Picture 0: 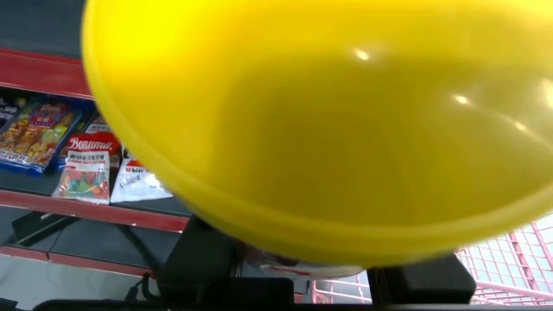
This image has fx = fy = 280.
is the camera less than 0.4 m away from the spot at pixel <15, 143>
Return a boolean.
false
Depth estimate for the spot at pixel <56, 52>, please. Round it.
0.28 m
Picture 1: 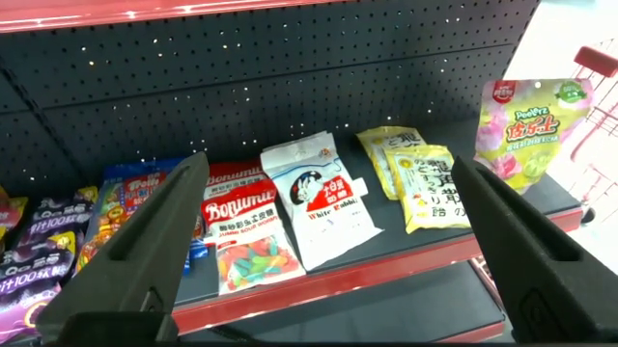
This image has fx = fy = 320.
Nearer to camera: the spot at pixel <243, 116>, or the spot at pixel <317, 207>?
the spot at pixel <317, 207>
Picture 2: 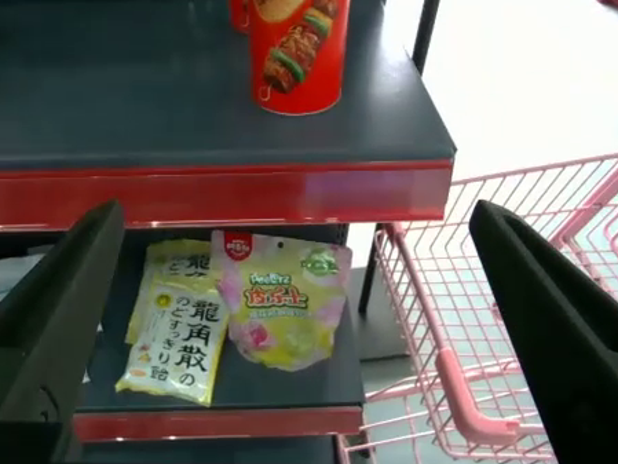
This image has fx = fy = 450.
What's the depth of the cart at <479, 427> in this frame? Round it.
0.39 m
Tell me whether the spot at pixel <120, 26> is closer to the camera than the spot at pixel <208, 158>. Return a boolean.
false
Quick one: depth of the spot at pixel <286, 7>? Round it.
0.27 m
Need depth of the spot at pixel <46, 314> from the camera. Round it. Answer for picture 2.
0.08 m
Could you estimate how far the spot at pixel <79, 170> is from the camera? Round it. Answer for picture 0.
0.65 m
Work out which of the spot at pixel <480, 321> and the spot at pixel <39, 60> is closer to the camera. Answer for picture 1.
the spot at pixel <39, 60>
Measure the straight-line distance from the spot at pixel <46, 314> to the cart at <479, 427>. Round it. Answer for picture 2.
0.40 m
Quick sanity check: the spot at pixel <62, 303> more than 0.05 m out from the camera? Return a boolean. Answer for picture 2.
true
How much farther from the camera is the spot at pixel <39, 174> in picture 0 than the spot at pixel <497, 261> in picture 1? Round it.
0.56 m
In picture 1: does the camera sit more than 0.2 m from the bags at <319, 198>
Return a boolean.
true
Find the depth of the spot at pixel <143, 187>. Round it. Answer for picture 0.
0.64 m
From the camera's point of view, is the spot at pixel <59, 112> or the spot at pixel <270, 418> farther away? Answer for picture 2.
the spot at pixel <270, 418>
